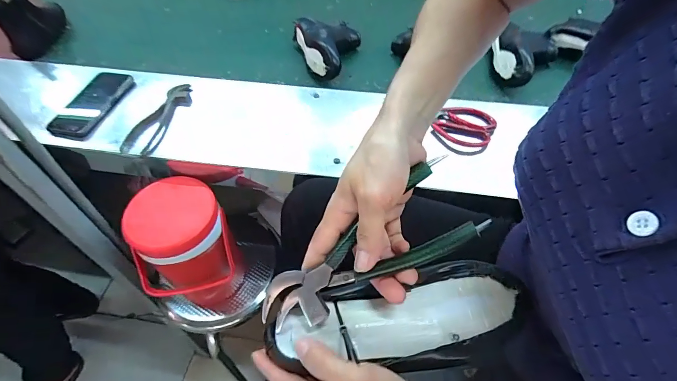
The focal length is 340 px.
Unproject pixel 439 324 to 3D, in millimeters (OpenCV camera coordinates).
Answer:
(83, 110, 283)

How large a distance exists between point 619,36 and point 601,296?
141mm

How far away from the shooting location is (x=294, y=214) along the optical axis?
1.754ft

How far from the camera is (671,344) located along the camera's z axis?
0.158 m

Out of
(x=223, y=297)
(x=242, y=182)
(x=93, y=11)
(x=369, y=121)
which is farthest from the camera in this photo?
(x=93, y=11)

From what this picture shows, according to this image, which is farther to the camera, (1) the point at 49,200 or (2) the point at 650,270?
(1) the point at 49,200

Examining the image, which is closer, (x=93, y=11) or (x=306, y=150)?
(x=306, y=150)

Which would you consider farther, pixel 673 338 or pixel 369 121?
pixel 369 121

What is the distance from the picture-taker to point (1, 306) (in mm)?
989

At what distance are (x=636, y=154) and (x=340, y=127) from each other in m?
0.631

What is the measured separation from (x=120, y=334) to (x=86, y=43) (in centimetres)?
90.7

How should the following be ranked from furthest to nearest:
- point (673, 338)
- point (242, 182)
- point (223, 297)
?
point (223, 297)
point (242, 182)
point (673, 338)

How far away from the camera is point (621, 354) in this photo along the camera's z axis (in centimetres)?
17.4

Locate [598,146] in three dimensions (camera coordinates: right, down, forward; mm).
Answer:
(141, -24, 185)

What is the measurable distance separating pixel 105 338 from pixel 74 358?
0.092 meters

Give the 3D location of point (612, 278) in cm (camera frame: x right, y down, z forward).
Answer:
(14.6, 4.7, 18.2)

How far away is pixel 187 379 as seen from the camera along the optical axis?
1.034 meters

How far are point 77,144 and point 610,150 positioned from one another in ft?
2.398

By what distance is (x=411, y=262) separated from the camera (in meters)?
0.273

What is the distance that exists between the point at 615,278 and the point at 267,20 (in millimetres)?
950

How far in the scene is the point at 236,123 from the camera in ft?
2.393

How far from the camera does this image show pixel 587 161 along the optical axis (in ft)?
0.624

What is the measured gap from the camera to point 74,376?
1.049 meters
